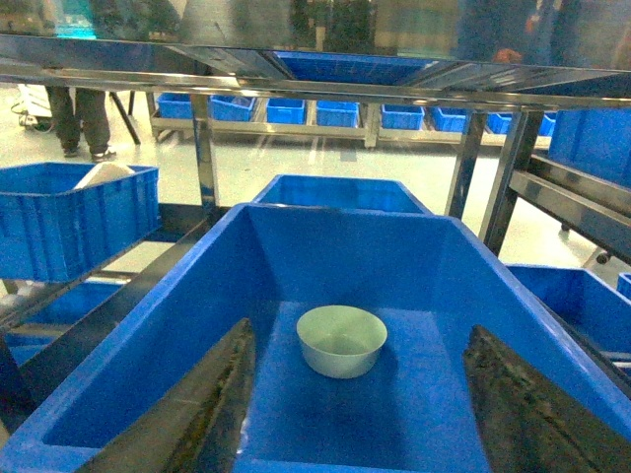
<question>Give me the depth of the surface at (576,417).</question>
<answer>2.7 in</answer>
<question>Compute the depth of the bowl at (340,340) in camera coordinates.</question>
<answer>22.8 in</answer>
<question>Give the depth of the surface at (342,193) relative to the camera.</question>
<answer>40.6 in</answer>
<question>How much distance separates the camera from the surface at (345,456)?</question>
<answer>16.2 in</answer>
<question>Does the surface at (162,418) lie farther from the camera than the surface at (20,311)? Write 1 for yes and 0 for no.</question>
<answer>0</answer>
<question>What is the depth value of the surface at (228,443)?</question>
<answer>3.5 in</answer>
<question>What is the distance between the surface at (228,443) and the bowl at (340,340), measured point to point?</question>
<answer>19.7 in</answer>
<question>Now find how far the surface at (162,418) is from the surface at (576,417).</question>
<answer>2.8 in</answer>
